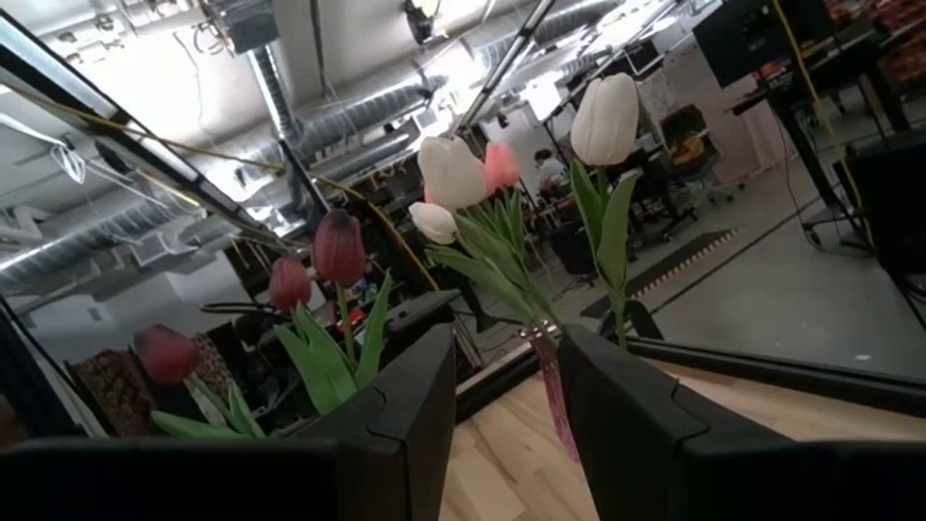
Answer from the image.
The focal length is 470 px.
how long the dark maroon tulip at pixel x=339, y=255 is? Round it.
5 cm
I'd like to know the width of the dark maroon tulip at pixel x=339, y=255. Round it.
3 cm
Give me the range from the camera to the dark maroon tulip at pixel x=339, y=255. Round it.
30 cm
